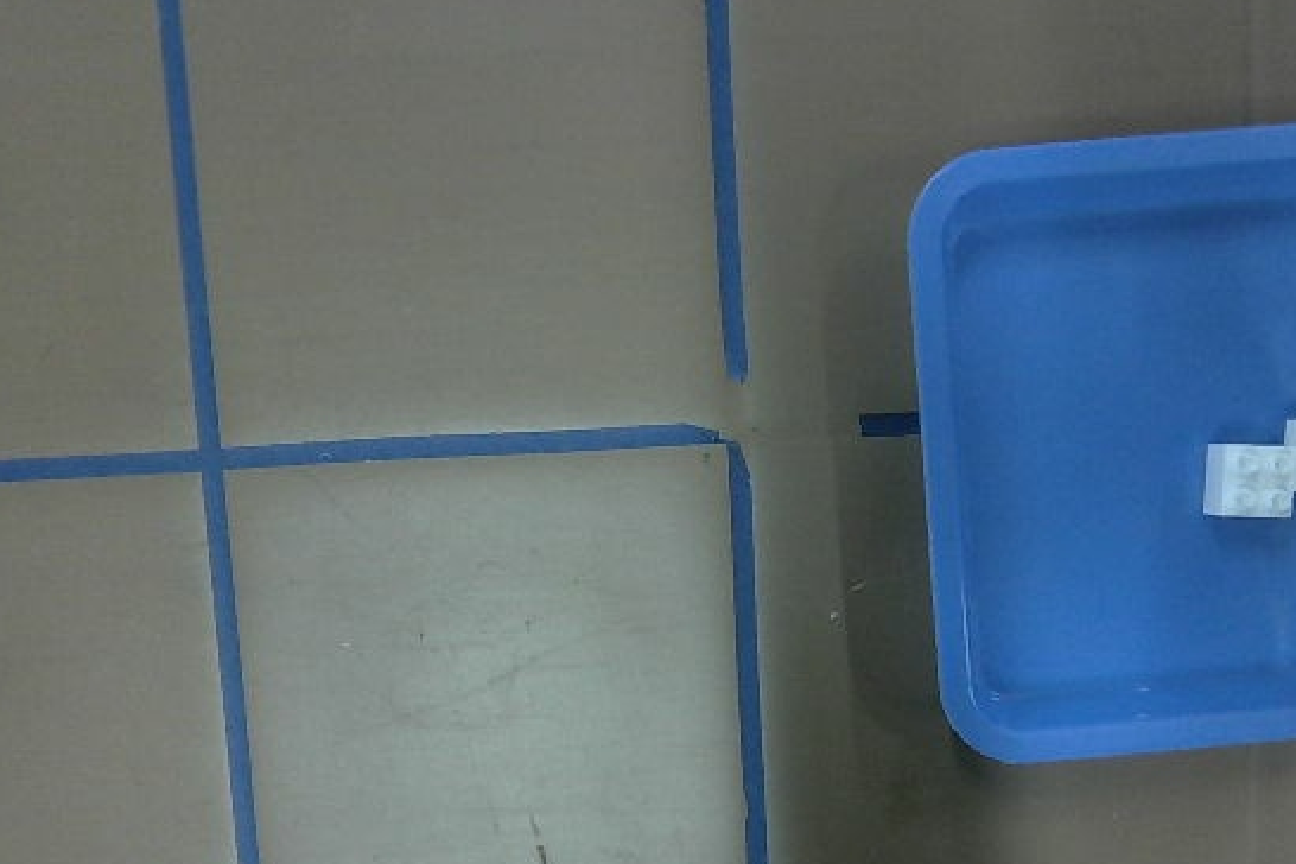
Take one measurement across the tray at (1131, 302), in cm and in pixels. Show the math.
Actual size ≈ 26.7 cm
Opposite edges: (1197, 133), (1240, 742)
Apparent size = √((1240 - 1197)² + (742 - 133)²) = 611 px
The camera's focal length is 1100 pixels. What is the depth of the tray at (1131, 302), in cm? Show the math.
Distance from the camera = focal length · actual size / apparent size = 1100 · 26.7 / 611 = 48.1 cm
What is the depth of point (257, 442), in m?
0.502
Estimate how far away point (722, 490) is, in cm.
50.7
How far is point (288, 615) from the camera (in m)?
0.510
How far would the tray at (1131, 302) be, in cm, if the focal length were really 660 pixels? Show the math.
Distance from the camera = focal length · actual size / apparent size = 660 · 26.7 / 611 = 28.8 cm
